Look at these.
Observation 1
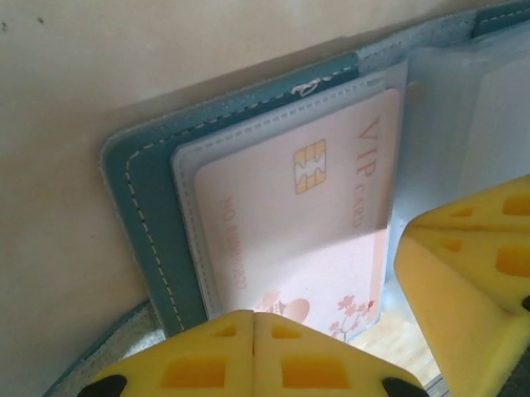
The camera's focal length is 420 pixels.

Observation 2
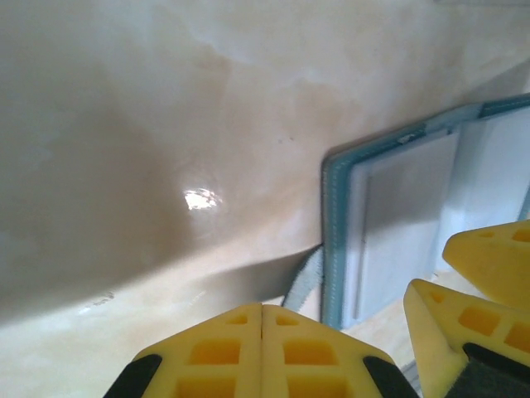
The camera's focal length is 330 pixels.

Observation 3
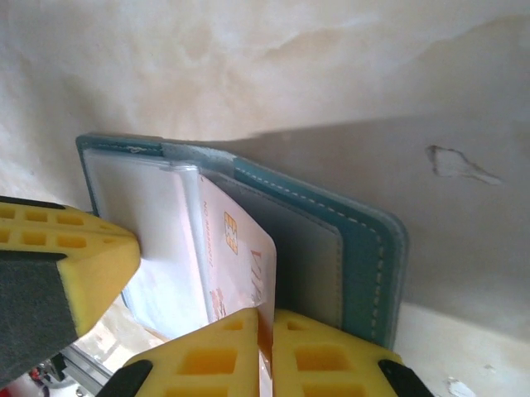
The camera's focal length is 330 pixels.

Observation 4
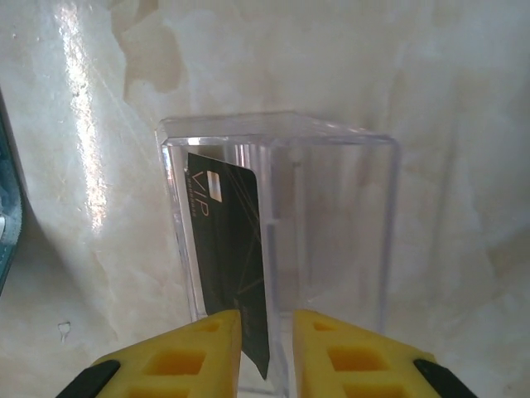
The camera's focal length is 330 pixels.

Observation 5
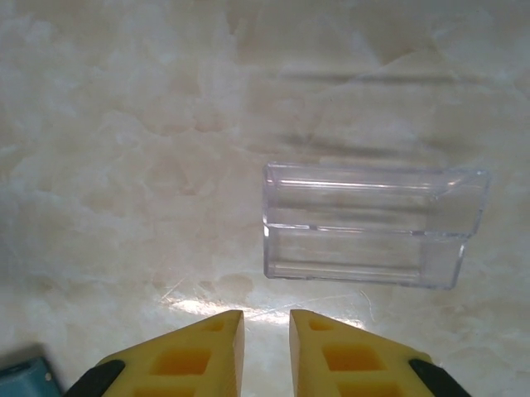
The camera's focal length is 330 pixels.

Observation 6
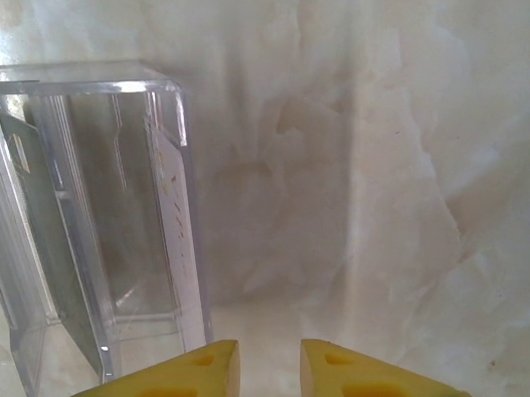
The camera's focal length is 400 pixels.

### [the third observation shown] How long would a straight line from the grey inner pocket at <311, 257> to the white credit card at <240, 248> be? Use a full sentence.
The white credit card at <240, 248> lies at a distance from the grey inner pocket at <311, 257> of about 2.1 centimeters.

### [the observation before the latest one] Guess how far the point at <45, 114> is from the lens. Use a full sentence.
The distance from the camera to the point at <45, 114> is 22.6 centimeters.

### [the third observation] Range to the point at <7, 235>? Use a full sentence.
Measured from the camera, the point at <7, 235> is 11.4 centimeters away.

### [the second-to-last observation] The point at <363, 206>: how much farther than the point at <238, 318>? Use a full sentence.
Taking the point at <238, 318> as the reference, the point at <363, 206> is farther away by 13.1 centimeters.

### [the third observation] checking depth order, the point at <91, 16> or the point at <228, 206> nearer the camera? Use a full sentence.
Comparing the point at <91, 16> with the point at <228, 206>, the nearer to the camera is the point at <228, 206>.

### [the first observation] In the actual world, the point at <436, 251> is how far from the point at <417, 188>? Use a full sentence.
The 3D distance between the point at <436, 251> and the point at <417, 188> comes to 2.8 centimeters.

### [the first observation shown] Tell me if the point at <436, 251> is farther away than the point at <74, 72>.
yes

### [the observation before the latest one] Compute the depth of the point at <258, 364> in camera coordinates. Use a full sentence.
The distance between the lens and the point at <258, 364> is 24.7 centimeters.

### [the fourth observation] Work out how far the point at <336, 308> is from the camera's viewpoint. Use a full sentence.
From the lens, the point at <336, 308> is about 17.5 centimeters away.

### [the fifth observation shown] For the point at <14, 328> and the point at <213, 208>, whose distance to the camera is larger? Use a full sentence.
Of the point at <14, 328> and the point at <213, 208>, the more distant from the viewpoint is the point at <14, 328>.

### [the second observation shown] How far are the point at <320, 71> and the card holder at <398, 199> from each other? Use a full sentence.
The actual distance between the point at <320, 71> and the card holder at <398, 199> is close to 7.0 centimeters.

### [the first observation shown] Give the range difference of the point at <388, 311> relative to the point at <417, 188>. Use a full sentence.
Taking the point at <417, 188> as the reference, the point at <388, 311> is farther away by 4.2 centimeters.

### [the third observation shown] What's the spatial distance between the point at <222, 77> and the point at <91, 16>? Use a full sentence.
The distance of the point at <222, 77> from the point at <91, 16> is about 6.4 centimeters.

